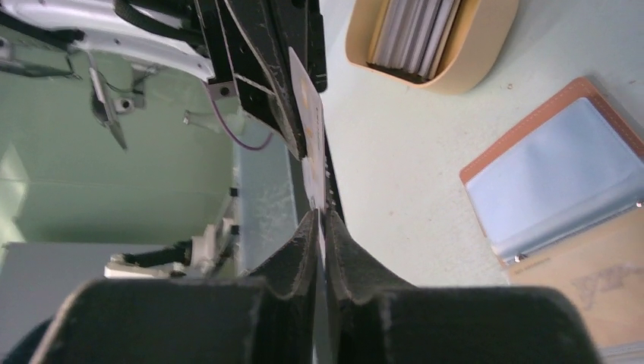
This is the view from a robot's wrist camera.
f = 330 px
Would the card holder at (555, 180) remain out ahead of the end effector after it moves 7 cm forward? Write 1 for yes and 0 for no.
0
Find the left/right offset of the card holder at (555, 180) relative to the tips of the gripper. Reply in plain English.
Measured left/right from the fingertips, the card holder at (555, 180) sits 14.5 cm to the right.
